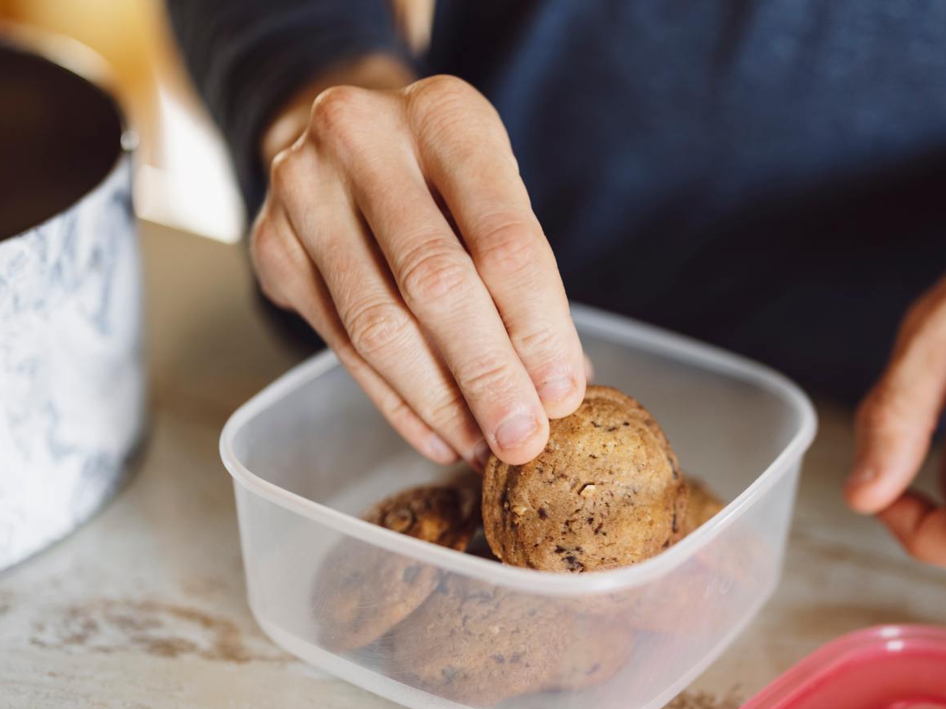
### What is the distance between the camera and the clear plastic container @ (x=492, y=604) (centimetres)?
51.1 cm

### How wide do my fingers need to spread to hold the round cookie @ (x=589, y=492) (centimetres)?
6.3 cm

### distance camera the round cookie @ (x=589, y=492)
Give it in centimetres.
52.6 cm

